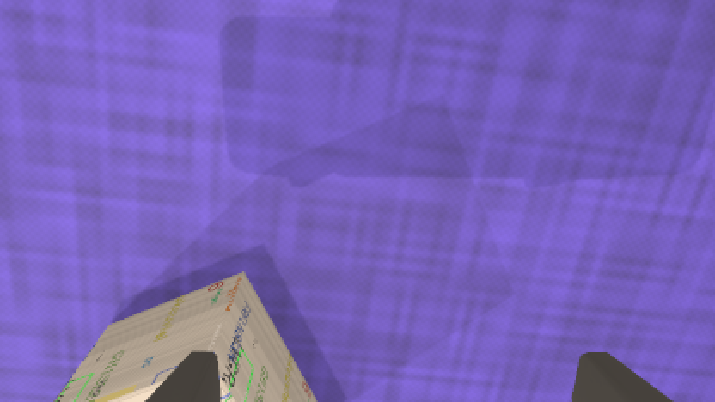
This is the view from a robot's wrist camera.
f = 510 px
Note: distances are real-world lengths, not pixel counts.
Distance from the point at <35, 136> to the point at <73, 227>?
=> 2.9 centimeters
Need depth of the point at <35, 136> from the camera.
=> 14.4 centimeters
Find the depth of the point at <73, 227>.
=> 15.4 centimeters
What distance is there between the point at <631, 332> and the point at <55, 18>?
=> 19.8 centimeters
